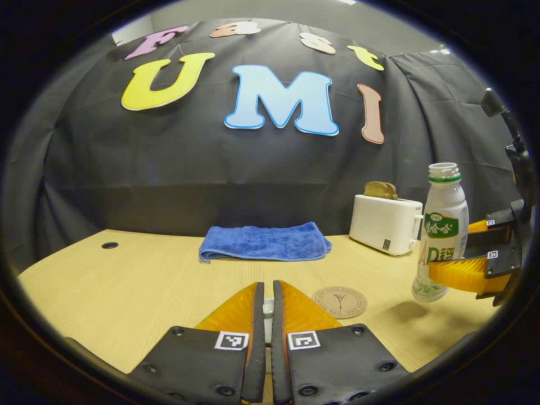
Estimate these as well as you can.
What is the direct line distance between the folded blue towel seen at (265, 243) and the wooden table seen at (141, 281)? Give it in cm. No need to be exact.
About 33 cm

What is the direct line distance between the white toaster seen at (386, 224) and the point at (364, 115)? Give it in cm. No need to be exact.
About 50 cm

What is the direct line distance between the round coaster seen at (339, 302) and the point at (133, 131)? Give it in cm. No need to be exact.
About 79 cm

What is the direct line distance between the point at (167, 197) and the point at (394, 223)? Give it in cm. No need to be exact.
About 69 cm

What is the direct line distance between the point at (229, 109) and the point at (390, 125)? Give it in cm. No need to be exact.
About 69 cm

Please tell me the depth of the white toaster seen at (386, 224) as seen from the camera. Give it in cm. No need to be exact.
About 43 cm

